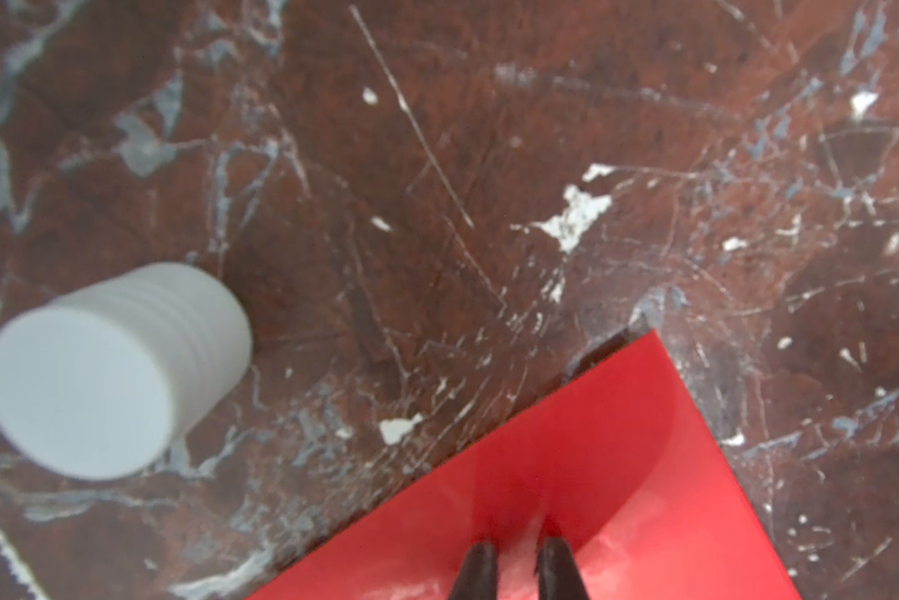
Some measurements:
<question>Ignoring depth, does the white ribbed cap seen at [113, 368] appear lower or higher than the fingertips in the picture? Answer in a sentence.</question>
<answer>The white ribbed cap seen at [113, 368] is higher in the picture.</answer>
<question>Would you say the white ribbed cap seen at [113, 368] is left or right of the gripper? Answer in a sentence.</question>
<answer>To grasp the white ribbed cap seen at [113, 368], the jaws have to slide left.</answer>
